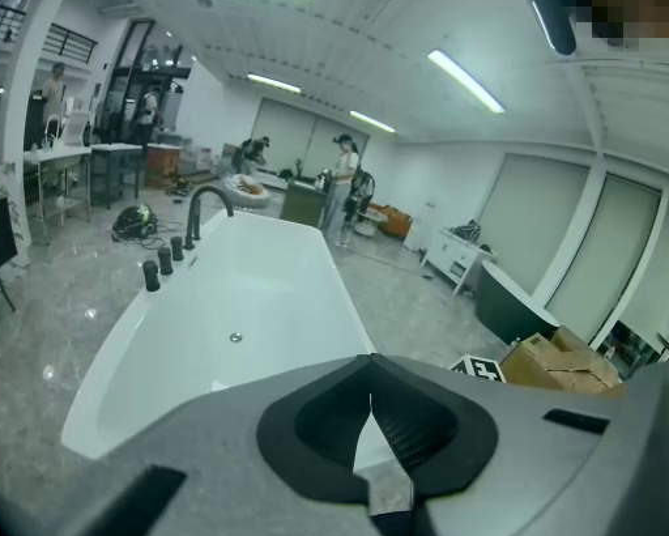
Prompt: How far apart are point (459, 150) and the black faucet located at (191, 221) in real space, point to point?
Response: 4.79 metres

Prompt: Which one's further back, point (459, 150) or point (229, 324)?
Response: point (459, 150)

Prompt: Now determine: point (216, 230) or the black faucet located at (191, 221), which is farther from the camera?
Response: point (216, 230)

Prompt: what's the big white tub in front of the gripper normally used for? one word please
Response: bathing

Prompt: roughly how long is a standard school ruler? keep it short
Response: about 30 cm

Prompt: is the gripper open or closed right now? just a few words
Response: it looks closed, tips touching

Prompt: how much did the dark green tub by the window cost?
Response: can't tell from the photo

